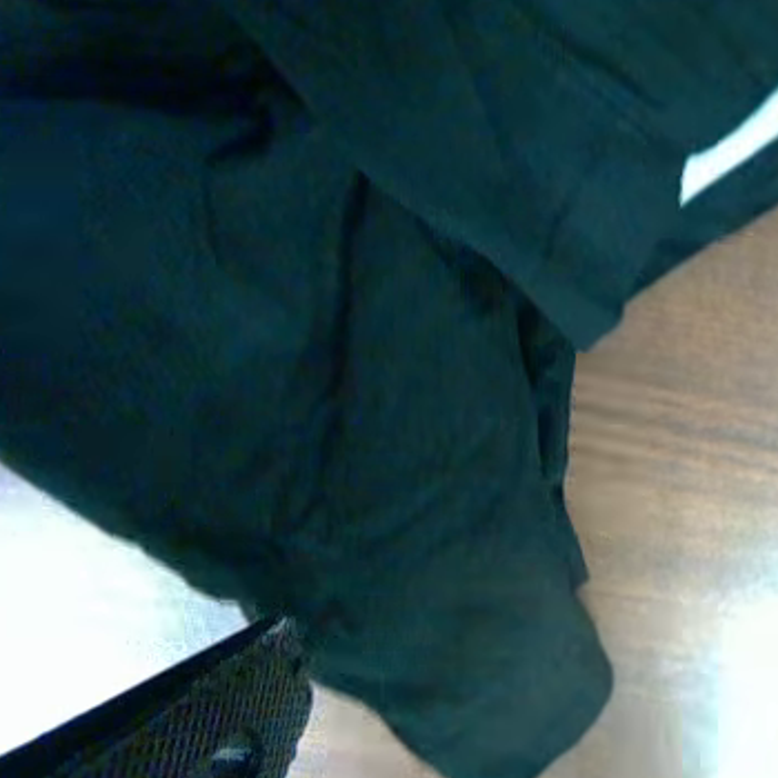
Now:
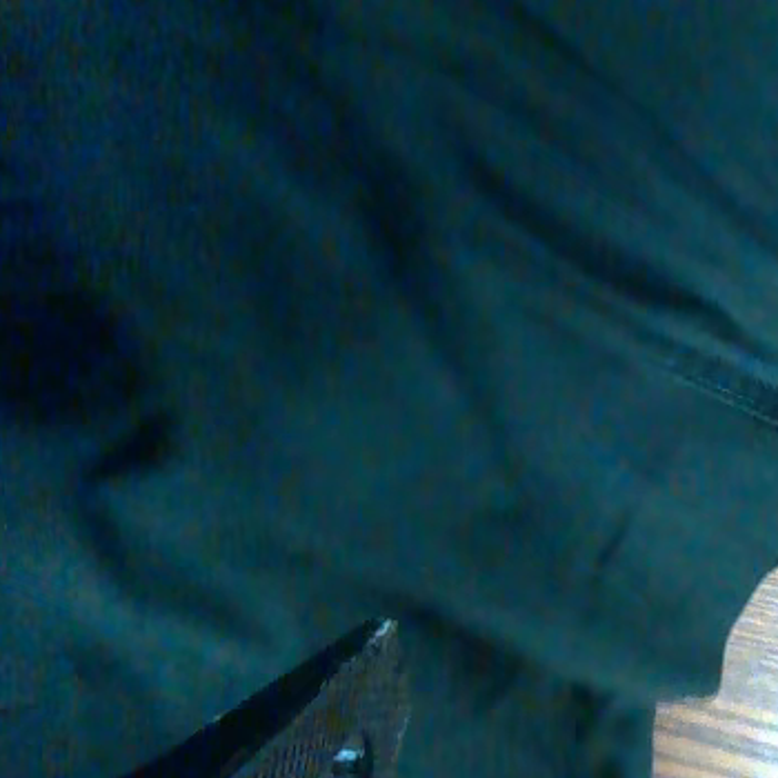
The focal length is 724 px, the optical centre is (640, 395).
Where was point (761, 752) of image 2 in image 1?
[639, 416]
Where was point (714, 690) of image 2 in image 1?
[617, 323]
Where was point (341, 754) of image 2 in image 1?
on the gripper
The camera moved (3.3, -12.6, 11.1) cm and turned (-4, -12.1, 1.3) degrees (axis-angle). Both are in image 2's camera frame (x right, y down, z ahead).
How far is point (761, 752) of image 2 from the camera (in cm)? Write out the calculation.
Same point in image 1: (639, 416)
Lens distortion: small
Corrected for the turn = (639, 416) rotated by (4, 12.1, -1.3) degrees = (794, 363)
Parallax in y = 363 - 752 = -389 px
Pixels from centre = 363 - 395 = -32 px
Depth = (focal length * move down - pixels from centre * move ahead) / parallax = (724 * (-12.6) - (-32) * 11.1) / (-389) = (-9122.4 - (-355.2)) / (-389) = -8767.2 / (-389) = 22.5 cm
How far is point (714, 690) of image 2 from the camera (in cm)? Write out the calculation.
Same point in image 1: (617, 323)
Lens distortion: small
Corrected for the turn = (617, 323) rotated by (4, 12.1, -1.3) degrees = (770, 269)
Parallax in y = 269 - 690 = -421 px
Pixels from centre = 269 - 395 = -126 px
Depth = (focal length * move down - pixels from centre * move ahead) / parallax = (724 * (-12.6) - (-126) * 11.1) / (-421) = (-9122.4 - (-1398.6)) / (-421) = -7723.8 / (-421) = 18.3 cm
